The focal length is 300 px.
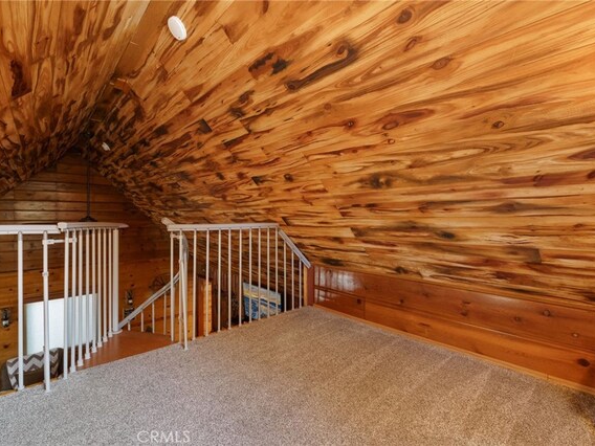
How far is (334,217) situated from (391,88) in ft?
3.95

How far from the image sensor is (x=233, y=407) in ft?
5.11

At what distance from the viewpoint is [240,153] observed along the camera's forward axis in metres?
2.32

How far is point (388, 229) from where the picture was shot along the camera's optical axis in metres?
2.15

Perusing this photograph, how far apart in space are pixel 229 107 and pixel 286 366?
1.75 metres

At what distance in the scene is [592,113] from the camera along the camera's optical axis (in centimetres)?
104

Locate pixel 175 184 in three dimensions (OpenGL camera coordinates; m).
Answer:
(-1.45, 0.45, -3.57)

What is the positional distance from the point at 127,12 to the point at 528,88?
1.83 metres

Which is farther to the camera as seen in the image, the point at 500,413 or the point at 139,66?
the point at 139,66

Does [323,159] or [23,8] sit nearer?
[23,8]

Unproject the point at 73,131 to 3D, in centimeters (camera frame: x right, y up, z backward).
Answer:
(-255, 105, -343)

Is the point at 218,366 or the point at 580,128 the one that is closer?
the point at 580,128

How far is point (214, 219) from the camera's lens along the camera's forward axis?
392 centimetres

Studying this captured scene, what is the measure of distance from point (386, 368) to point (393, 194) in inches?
45.5

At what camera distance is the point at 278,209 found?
2.80m

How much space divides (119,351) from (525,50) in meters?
2.94

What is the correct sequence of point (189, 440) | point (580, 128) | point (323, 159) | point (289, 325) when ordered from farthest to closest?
point (289, 325) > point (323, 159) > point (189, 440) > point (580, 128)

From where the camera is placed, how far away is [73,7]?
51.3 inches

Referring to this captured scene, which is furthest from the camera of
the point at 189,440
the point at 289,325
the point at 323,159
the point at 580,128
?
the point at 289,325

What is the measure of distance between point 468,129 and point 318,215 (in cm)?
137

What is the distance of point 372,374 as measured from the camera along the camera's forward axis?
6.28 feet

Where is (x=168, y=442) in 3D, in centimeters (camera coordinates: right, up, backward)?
(-57, -97, -133)

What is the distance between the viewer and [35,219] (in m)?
4.42
